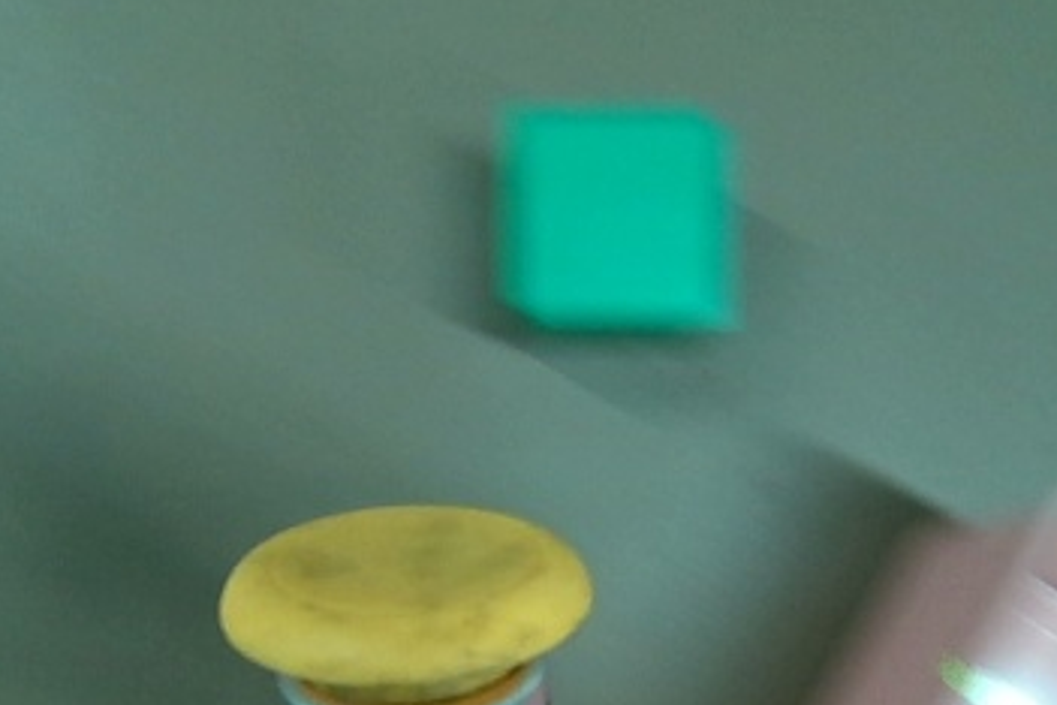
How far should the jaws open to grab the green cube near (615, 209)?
2.1 in

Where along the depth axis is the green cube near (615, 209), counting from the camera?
10.7 in

